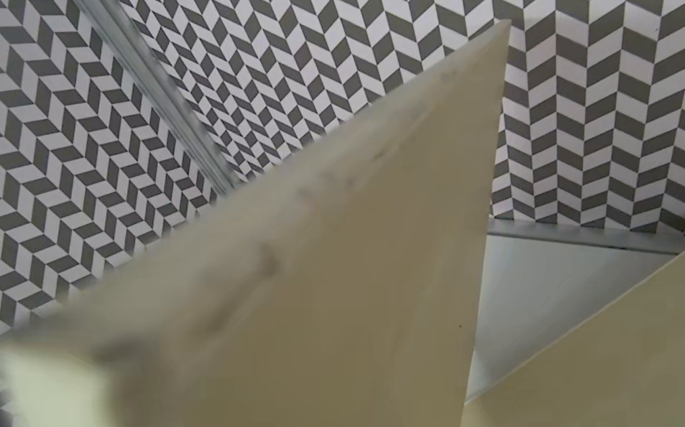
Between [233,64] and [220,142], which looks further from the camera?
[220,142]

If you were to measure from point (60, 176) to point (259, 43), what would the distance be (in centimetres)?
29.6

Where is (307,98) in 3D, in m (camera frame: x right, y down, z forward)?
(-0.043, -0.129, 0.583)

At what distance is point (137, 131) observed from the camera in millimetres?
667

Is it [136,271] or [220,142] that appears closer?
[136,271]

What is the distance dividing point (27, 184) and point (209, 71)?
255 mm

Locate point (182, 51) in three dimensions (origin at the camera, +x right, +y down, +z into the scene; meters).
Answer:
(-0.204, -0.193, 0.596)

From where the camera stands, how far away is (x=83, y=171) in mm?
598

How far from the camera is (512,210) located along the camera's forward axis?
60.0 centimetres

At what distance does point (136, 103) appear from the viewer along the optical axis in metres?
0.659

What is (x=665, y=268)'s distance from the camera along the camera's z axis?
450mm

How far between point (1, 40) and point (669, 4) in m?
0.622

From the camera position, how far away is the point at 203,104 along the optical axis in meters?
0.661

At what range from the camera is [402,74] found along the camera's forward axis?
0.507 m

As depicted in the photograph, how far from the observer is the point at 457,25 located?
44.6 cm

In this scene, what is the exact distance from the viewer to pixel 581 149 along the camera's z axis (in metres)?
0.505

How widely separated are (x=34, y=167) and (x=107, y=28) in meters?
0.189

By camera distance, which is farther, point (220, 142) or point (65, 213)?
point (220, 142)

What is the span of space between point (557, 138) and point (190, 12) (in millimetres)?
414

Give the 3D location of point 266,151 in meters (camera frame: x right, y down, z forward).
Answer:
(-0.112, -0.083, 0.691)

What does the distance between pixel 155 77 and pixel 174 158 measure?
133 millimetres

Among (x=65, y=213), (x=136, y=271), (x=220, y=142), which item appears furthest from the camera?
(x=220, y=142)

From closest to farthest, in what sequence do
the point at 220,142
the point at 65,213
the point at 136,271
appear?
the point at 136,271, the point at 65,213, the point at 220,142
